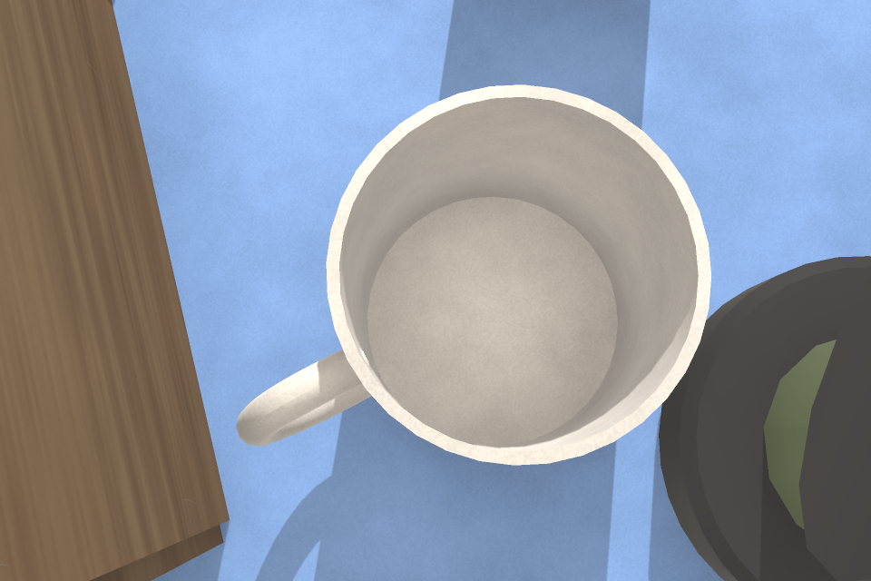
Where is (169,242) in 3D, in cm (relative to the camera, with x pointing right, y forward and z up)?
(-9.0, 33.3, 1.6)

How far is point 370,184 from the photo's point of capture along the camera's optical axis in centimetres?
23.8

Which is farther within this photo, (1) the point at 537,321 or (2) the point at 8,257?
(1) the point at 537,321

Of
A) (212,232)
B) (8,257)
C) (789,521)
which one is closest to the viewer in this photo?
(8,257)

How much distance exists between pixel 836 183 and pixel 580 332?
0.337ft

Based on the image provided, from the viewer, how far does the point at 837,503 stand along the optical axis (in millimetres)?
184

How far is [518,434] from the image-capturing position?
320 millimetres

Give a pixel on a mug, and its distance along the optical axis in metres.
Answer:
(506, 281), 0.327 metres

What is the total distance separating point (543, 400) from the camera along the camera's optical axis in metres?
0.322

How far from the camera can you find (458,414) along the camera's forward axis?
1.054 ft

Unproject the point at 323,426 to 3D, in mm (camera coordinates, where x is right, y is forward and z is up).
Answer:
(-37, 325, -45)

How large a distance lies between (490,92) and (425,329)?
0.364ft

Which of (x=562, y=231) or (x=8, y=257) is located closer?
(x=8, y=257)

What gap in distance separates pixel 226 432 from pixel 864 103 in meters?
0.244

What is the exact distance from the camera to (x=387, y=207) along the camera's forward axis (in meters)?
0.277

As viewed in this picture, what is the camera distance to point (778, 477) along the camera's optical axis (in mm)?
281

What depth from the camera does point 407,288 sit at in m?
0.327

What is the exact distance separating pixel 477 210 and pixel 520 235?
17mm
